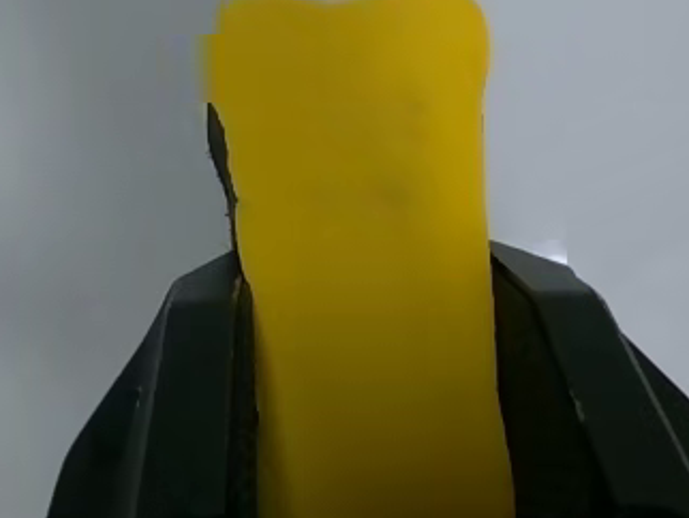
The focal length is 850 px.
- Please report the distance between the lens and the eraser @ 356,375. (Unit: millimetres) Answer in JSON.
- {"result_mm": 80}
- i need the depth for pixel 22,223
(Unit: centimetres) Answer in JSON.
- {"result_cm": 14.0}
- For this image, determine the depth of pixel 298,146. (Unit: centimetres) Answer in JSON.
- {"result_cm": 8.4}
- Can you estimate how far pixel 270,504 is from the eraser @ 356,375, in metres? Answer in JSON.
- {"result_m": 0.014}
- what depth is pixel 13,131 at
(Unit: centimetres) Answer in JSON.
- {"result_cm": 13.8}
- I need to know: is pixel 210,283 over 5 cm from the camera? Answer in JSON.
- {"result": true}
